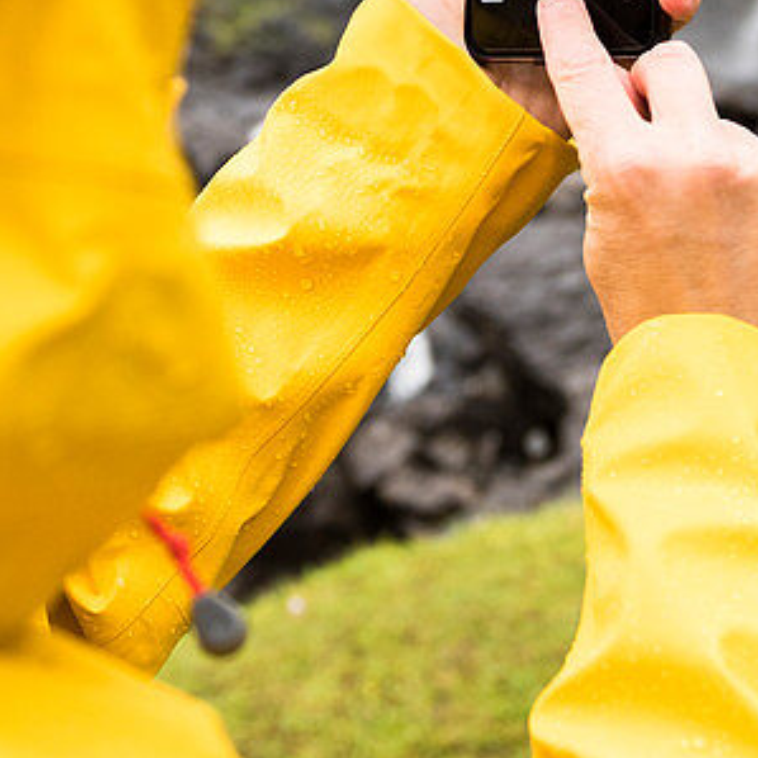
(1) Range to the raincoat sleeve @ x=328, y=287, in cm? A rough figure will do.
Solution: 57
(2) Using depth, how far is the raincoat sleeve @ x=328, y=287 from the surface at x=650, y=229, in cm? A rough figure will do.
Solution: 12
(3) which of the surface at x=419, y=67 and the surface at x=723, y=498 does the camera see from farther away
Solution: surface at x=419, y=67
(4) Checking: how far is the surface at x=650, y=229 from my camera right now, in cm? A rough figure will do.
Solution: 50
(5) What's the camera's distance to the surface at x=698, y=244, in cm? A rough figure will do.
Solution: 50
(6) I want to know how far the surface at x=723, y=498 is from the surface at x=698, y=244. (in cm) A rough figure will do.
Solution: 7
